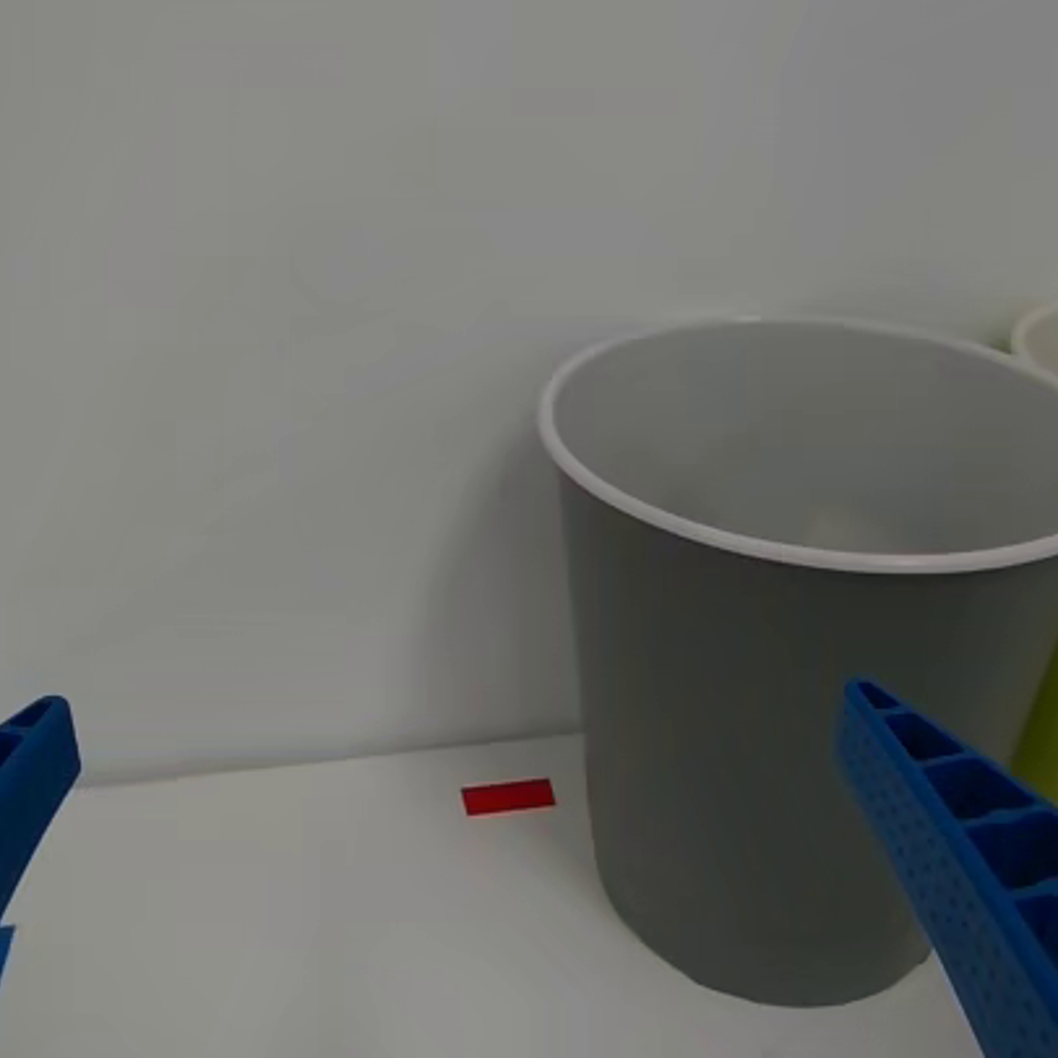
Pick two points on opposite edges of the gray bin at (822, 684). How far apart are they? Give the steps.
Real span ≈ 28.8 cm
Edge pixels: (815, 321), (815, 1007)
Apparent span = 1007 − 321 = 686 px
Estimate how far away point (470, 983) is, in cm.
42.5
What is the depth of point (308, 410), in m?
0.457
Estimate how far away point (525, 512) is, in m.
0.496
